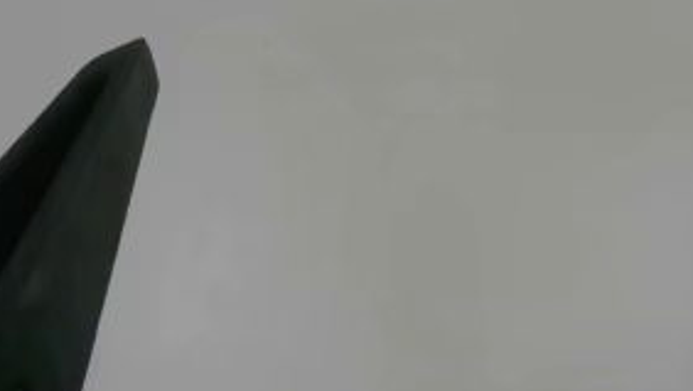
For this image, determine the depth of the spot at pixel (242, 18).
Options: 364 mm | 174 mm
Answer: 364 mm
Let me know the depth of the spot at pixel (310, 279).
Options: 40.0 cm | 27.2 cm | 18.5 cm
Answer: 27.2 cm
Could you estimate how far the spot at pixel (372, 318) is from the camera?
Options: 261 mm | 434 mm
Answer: 261 mm
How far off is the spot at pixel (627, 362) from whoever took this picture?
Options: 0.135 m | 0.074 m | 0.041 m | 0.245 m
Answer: 0.245 m
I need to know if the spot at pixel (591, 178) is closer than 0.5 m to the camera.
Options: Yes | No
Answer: Yes
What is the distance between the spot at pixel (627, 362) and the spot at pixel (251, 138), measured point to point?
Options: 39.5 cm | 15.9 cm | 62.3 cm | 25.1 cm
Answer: 15.9 cm
